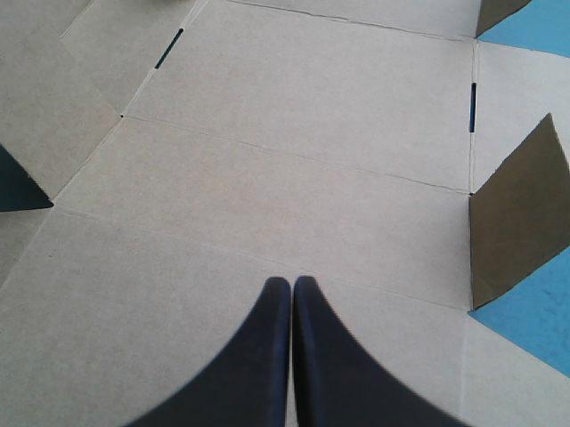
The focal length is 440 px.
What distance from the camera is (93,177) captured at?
32.2cm

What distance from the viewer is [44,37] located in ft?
0.916

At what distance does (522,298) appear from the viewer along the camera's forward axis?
282 mm

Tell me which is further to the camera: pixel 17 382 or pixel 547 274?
pixel 547 274

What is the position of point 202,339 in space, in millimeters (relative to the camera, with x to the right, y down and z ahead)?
(-48, 86, 260)

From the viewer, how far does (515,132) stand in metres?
0.361

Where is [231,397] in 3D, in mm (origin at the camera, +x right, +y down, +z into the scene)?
(-8, 31, 67)

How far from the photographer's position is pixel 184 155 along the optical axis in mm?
337

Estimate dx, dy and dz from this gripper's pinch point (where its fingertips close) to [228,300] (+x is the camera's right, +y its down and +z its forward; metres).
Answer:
(-0.036, 0.035, 0.151)

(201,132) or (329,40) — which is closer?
(201,132)

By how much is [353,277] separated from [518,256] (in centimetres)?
9.6

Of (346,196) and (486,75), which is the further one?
(486,75)

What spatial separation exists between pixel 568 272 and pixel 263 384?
0.293 metres

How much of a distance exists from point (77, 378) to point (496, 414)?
0.759 ft

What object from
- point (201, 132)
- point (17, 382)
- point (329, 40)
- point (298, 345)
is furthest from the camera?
point (329, 40)

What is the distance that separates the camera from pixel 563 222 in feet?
0.712

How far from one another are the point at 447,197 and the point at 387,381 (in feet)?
0.895

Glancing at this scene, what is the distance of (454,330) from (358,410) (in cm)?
23.2

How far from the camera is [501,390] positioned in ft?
0.823

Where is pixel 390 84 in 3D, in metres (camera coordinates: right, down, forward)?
(0.094, -0.095, 0.390)

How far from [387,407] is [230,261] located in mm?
231

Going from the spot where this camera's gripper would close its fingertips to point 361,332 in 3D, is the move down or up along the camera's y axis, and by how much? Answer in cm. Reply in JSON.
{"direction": "down", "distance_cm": 5.2}

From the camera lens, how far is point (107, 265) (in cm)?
28.4

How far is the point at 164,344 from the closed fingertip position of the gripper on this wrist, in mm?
163

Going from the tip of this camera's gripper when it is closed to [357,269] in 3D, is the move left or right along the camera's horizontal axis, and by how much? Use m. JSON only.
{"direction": "right", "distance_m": 0.047}

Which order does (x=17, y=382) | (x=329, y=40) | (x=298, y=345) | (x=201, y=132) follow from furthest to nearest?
(x=329, y=40)
(x=201, y=132)
(x=17, y=382)
(x=298, y=345)

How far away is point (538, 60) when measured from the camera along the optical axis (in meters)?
0.414
